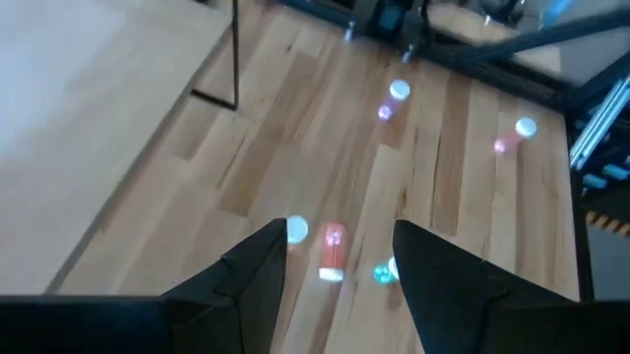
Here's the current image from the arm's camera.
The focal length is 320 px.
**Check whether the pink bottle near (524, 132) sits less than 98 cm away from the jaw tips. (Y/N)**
Y

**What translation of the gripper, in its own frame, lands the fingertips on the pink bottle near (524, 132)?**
28.2 cm to the right; 3.4 cm down; 34.8 cm forward

